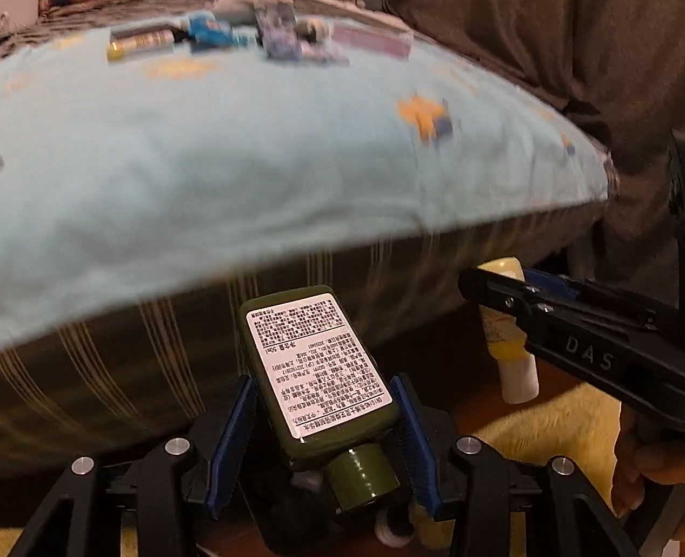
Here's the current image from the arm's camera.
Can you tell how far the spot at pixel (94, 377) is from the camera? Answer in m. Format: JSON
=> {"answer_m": 0.119}
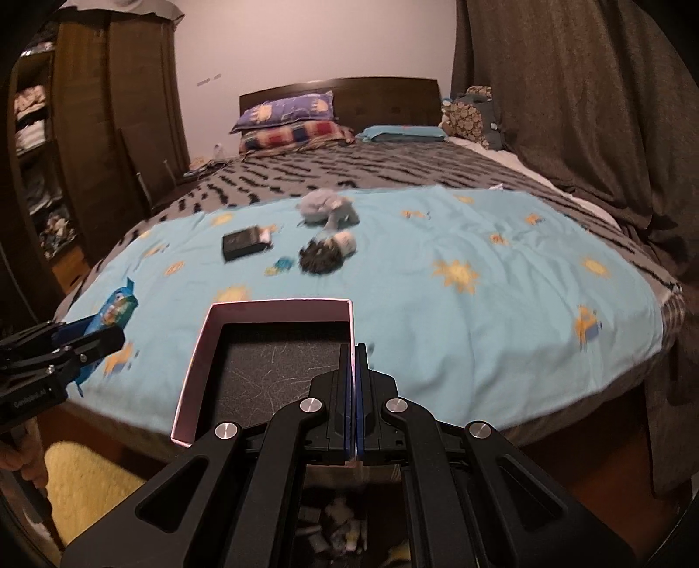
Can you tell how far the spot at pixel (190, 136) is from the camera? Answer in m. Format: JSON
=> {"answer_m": 1.691}
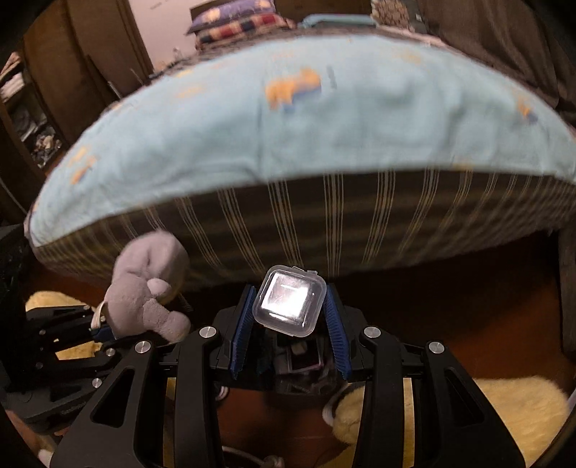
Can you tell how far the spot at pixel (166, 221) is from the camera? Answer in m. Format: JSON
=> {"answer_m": 0.180}
